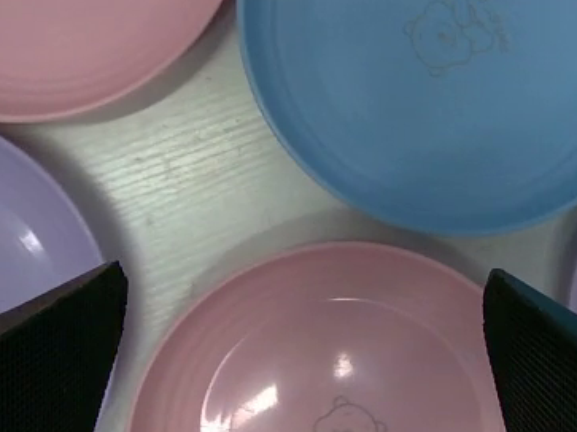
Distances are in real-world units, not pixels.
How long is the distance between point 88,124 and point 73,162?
0.063ft

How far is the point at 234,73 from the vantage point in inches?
11.64

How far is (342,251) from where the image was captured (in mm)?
285

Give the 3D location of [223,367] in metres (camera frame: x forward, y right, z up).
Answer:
(0.299, -0.031, -0.072)

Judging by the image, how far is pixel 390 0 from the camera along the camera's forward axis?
29.1cm

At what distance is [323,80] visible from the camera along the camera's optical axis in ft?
0.967

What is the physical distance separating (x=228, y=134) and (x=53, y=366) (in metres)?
0.195

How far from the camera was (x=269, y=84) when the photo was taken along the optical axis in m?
0.286

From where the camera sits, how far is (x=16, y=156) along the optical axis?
0.278 meters

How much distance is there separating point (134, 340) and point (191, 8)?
0.159 meters

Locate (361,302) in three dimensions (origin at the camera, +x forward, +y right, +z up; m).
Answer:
(0.295, 0.035, -0.041)

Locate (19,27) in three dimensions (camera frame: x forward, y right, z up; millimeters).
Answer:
(294, -125, 88)

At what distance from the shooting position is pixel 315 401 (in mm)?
301

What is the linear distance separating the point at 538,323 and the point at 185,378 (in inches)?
8.54

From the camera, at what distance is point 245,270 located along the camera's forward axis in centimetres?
28.2

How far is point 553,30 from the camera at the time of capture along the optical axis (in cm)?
29.0

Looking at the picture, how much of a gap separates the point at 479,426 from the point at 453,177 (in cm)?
12.2

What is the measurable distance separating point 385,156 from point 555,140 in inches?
3.29
